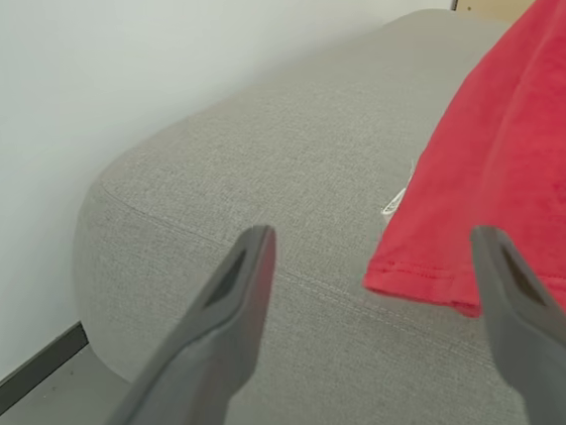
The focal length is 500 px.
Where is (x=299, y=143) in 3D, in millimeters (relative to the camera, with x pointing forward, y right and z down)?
(533, 18, -74)

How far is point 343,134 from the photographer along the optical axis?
0.546 metres

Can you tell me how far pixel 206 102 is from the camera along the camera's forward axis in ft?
2.587

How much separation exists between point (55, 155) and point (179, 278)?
245 mm

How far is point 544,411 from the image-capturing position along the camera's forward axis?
76 mm

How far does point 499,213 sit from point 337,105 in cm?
41.8

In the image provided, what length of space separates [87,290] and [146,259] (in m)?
0.097

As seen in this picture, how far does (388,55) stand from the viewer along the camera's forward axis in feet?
2.550

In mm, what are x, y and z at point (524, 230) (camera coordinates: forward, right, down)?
(205, 106, 9)

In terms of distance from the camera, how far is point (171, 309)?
488 millimetres

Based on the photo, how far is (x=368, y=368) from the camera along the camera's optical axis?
0.398 meters

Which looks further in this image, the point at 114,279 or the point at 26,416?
the point at 26,416

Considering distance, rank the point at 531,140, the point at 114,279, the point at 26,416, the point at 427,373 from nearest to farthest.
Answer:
1. the point at 531,140
2. the point at 427,373
3. the point at 114,279
4. the point at 26,416

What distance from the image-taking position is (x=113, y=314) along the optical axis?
0.537 m

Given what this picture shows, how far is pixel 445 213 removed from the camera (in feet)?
0.833

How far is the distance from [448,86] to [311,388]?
1.508 feet

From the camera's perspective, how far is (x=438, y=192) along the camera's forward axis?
26.0 centimetres

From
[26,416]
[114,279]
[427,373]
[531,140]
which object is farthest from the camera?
[26,416]

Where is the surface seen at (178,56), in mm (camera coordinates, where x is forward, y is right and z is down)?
(693, -140, -213)

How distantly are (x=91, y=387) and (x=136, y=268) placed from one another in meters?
0.308

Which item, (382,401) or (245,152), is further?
(245,152)

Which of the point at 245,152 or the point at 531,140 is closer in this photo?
the point at 531,140

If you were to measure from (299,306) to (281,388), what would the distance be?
0.264 ft
